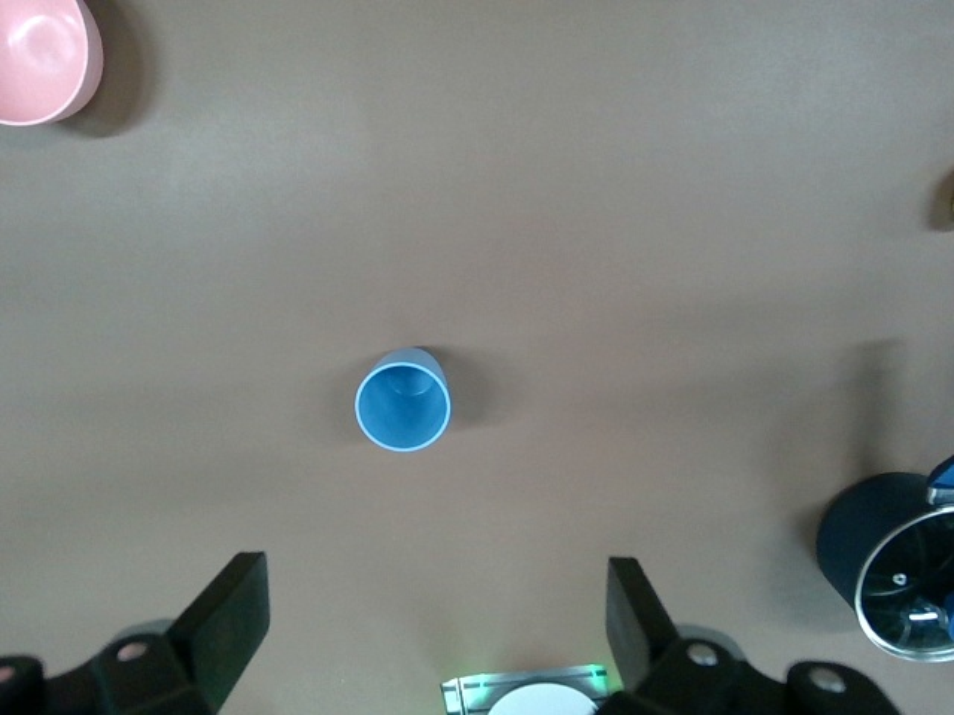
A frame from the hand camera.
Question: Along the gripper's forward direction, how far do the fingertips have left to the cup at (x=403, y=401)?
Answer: 40.6 cm

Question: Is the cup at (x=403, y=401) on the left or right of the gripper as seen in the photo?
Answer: left

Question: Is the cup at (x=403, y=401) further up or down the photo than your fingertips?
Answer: up

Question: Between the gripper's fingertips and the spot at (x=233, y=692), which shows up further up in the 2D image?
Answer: the gripper's fingertips

